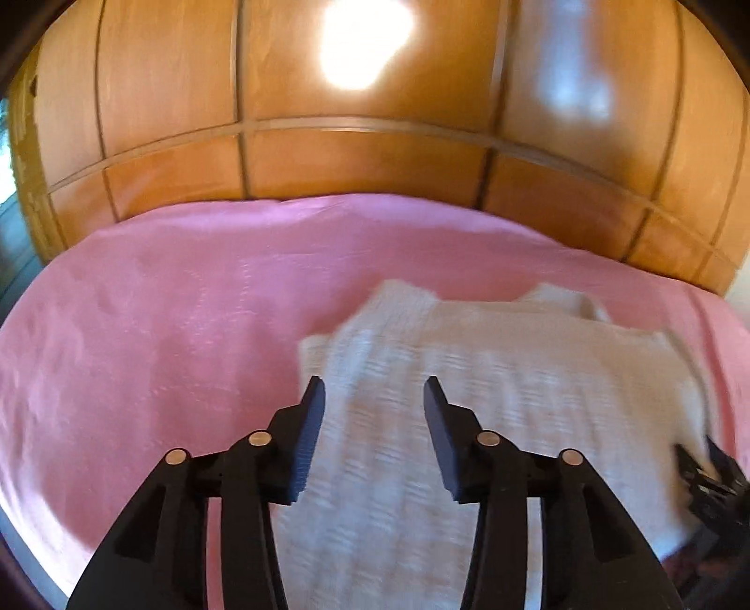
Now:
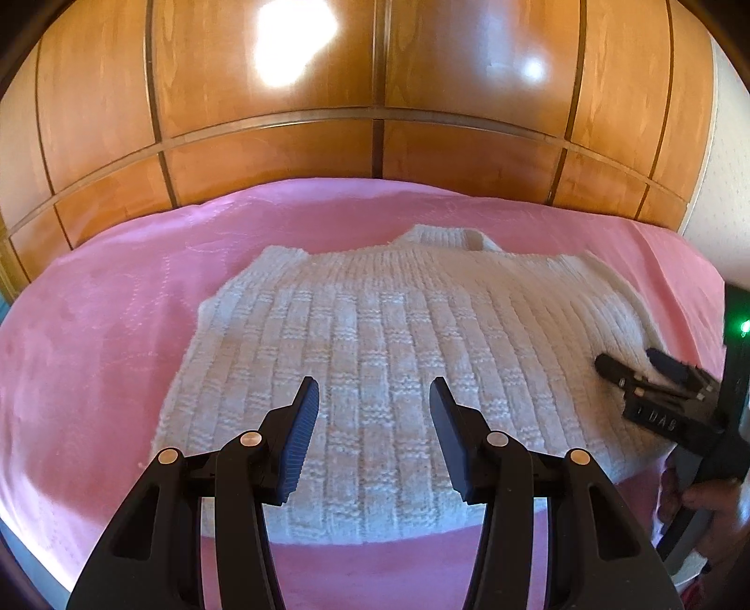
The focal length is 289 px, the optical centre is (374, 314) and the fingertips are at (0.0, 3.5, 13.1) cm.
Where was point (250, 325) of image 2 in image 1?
[390, 390]
